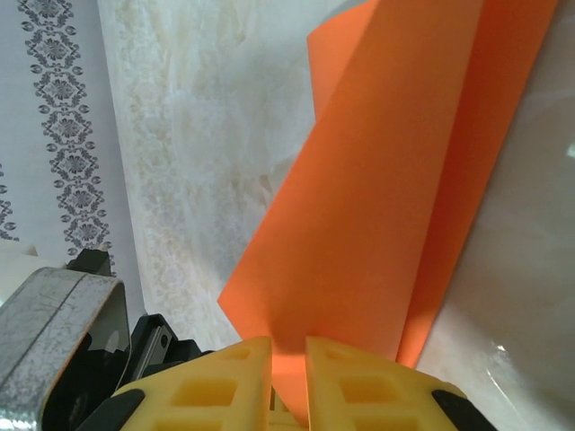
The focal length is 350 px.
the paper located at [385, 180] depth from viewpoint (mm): 79
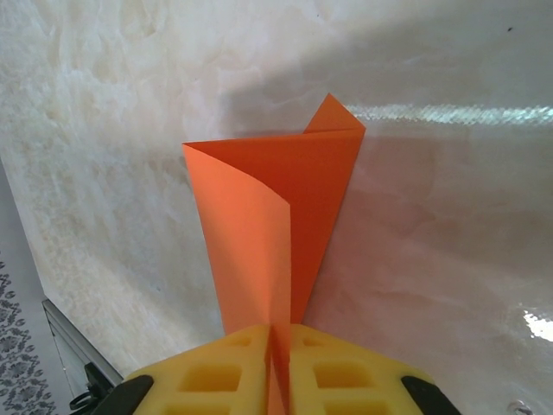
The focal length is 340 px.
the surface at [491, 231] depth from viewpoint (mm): 96
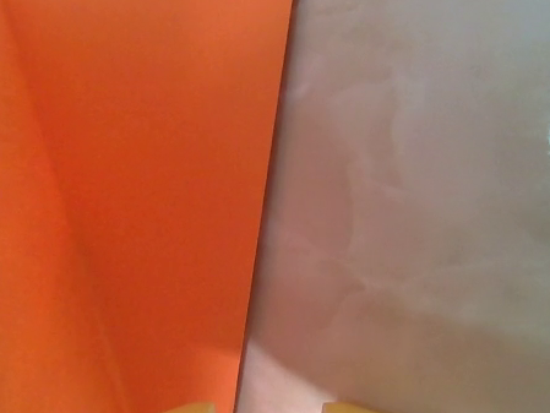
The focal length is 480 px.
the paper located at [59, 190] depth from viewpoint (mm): 120
